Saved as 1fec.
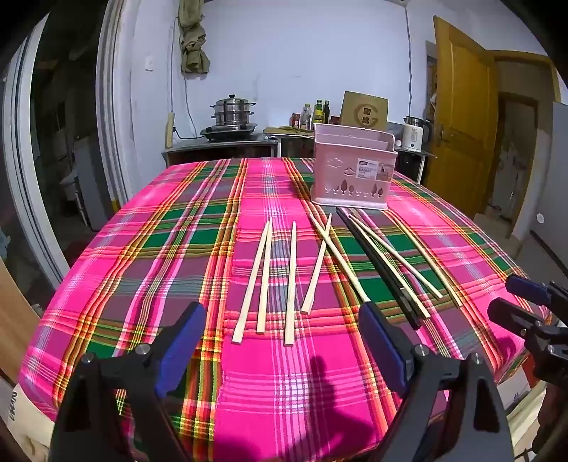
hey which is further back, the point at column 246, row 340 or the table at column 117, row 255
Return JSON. {"value": "table at column 117, row 255"}
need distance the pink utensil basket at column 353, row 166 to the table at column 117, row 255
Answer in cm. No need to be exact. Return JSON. {"value_cm": 39}
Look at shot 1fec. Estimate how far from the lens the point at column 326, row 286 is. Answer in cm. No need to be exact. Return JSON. {"value_cm": 21}
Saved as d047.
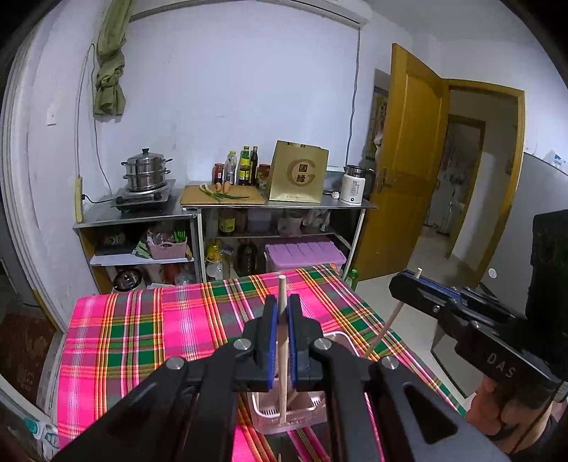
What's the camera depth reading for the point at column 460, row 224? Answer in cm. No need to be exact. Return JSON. {"value_cm": 225}
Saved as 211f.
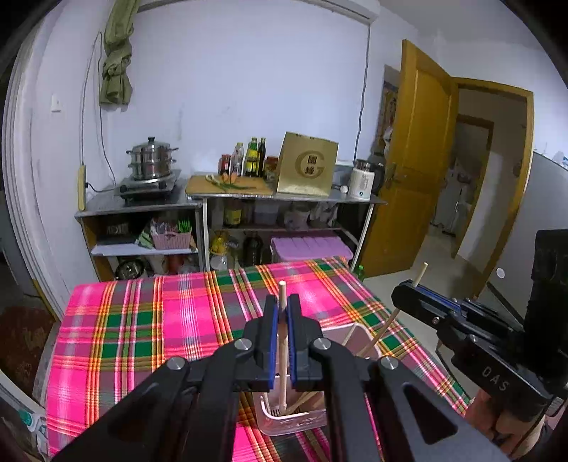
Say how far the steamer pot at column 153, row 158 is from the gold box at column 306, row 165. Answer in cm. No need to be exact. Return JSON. {"value_cm": 80}
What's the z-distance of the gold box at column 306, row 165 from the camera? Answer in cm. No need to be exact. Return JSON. {"value_cm": 106}
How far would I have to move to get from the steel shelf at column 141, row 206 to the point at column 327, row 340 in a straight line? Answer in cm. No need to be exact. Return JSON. {"value_cm": 107}
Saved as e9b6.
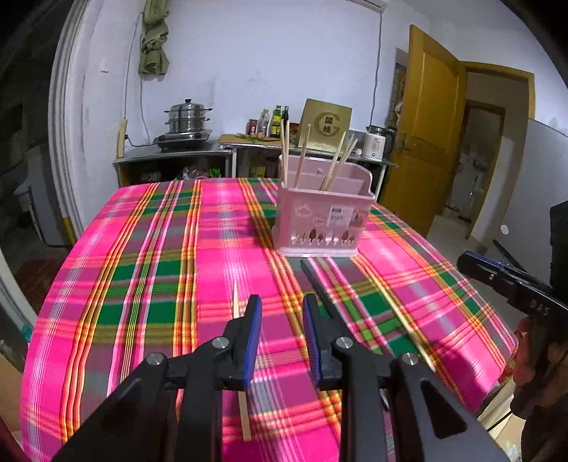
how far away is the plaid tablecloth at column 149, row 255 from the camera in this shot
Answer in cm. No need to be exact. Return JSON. {"value_cm": 30}
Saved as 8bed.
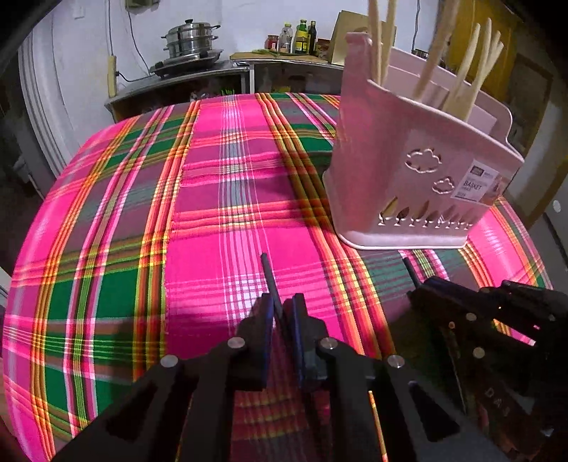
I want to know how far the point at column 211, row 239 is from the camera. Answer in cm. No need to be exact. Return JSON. {"value_cm": 15}
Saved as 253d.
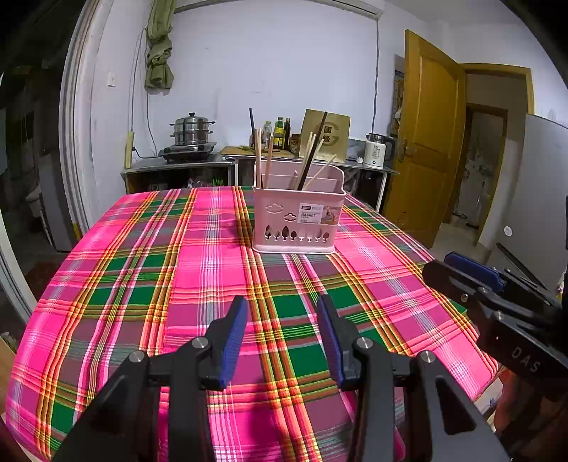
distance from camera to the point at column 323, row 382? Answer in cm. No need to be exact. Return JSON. {"value_cm": 18}
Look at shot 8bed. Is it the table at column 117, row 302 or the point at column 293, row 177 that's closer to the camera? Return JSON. {"value": "table at column 117, row 302"}
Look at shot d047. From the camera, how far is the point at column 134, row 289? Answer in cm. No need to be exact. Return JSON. {"value_cm": 115}
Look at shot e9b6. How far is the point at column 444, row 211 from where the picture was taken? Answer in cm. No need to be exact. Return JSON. {"value_cm": 283}
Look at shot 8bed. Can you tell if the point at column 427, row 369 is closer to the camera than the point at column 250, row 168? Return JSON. {"value": true}
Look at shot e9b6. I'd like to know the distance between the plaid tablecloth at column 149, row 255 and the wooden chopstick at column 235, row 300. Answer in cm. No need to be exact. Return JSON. {"value_cm": 17}
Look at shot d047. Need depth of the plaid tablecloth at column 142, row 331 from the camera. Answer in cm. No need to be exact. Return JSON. {"value_cm": 38}
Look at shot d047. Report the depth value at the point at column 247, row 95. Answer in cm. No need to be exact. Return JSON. {"value_cm": 119}
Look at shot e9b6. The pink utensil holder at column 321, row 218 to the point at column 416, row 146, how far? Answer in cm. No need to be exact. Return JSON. {"value_cm": 161}
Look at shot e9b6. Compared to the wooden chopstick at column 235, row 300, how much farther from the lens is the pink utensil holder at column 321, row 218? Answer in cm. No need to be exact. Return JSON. {"value_cm": 6}
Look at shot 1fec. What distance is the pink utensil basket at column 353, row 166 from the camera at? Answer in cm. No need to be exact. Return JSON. {"value_cm": 34}
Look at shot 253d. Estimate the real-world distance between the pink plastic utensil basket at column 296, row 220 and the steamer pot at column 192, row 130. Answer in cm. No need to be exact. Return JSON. {"value_cm": 121}
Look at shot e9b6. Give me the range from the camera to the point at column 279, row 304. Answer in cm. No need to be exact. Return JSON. {"value_cm": 26}
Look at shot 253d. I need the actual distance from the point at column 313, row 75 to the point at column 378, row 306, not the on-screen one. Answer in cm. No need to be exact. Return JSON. {"value_cm": 175}
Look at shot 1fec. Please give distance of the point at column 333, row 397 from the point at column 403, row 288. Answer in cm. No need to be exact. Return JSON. {"value_cm": 14}
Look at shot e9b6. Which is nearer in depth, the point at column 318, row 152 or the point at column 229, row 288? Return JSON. {"value": "point at column 229, row 288"}
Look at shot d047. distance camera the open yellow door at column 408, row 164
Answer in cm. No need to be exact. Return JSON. {"value_cm": 137}
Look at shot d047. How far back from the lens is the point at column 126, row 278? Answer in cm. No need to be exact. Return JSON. {"value_cm": 114}
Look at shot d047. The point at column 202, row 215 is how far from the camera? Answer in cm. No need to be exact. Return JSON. {"value_cm": 112}
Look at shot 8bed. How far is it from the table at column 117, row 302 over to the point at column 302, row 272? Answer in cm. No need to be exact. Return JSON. {"value_cm": 13}
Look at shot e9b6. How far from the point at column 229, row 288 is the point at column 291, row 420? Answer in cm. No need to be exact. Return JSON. {"value_cm": 18}
